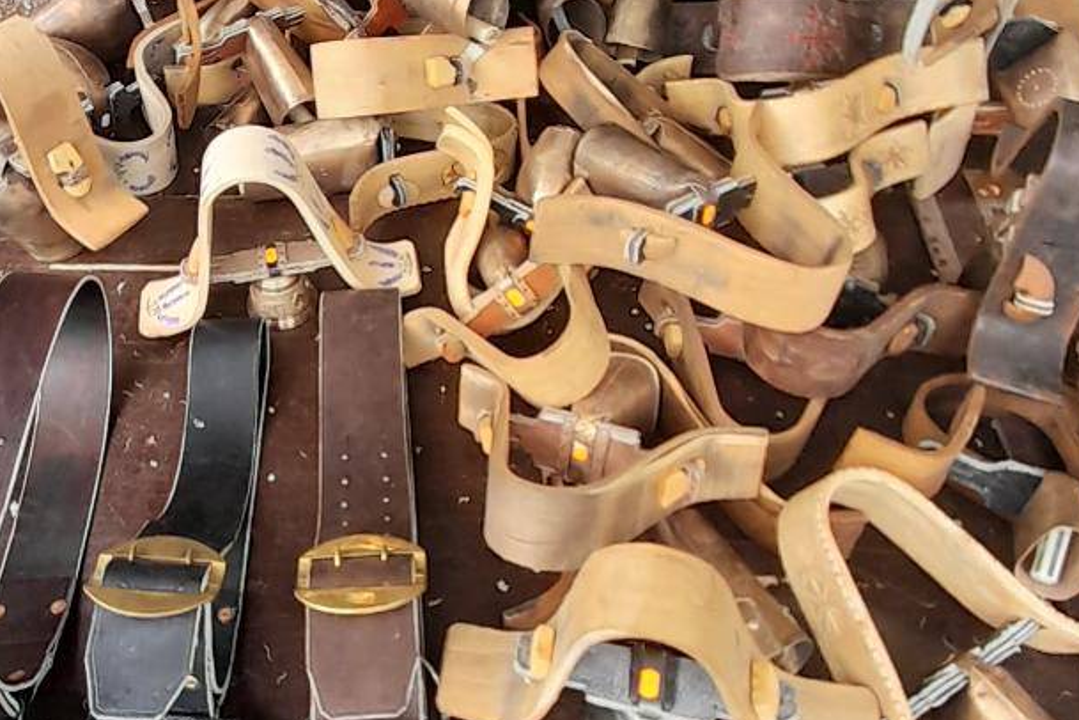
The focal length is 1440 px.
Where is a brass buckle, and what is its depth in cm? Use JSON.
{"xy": [156, 596], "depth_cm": 108.4}
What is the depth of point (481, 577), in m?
1.229
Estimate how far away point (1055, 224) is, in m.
1.216
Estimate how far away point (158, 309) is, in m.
1.432
